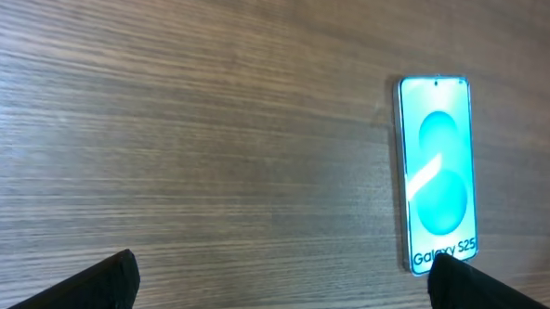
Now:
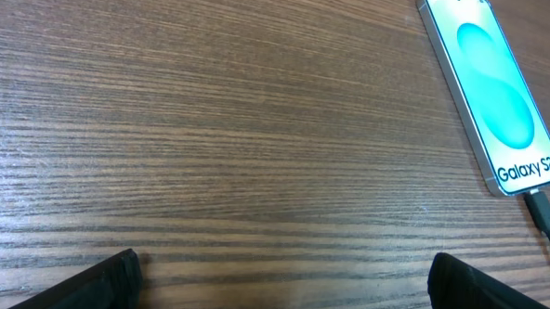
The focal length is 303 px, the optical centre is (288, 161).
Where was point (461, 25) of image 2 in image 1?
[429, 114]
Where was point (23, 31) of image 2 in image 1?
[24, 176]
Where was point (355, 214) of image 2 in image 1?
[283, 297]
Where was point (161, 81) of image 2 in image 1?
[136, 206]
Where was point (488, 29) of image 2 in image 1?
[456, 116]
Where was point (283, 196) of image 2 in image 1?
[228, 289]
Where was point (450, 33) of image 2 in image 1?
[414, 124]
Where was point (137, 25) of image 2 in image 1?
[116, 156]
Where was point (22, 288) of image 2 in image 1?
out of view
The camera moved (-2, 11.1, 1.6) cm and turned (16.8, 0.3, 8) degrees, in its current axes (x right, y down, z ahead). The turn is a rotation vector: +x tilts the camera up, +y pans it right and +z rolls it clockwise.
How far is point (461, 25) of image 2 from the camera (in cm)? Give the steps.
Same point in image 1: (429, 114)
Lens distortion: small
Without the rotation = (429, 114) rotated by (-16.8, -0.3, -8) degrees = (424, 184)
Parallax in y = 184 - 25 = 159 px
Pixels from centre = 184 - 161 = 23 px
Depth = (focal length * move down - pixels from centre * move ahead) / parallax = (303 * 11.1 - 23 * 1.6) / 159 = (3363.3 - 36.8) / 159 = 3326.5 / 159 = 20.9 cm
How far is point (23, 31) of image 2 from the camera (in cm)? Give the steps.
Same point in image 1: (24, 176)
Lens distortion: small
Without the rotation = (24, 176) rotated by (-16.8, -0.3, -8) degrees = (11, 310)
Parallax in y = 310 - 31 = 279 px
Pixels from centre = 310 - 161 = 149 px
Depth = (focal length * move down - pixels from centre * move ahead) / parallax = (303 * 11.1 - 149 * 1.6) / 279 = (3363.3 - 238.4) / 279 = 3124.9 / 279 = 11.2 cm
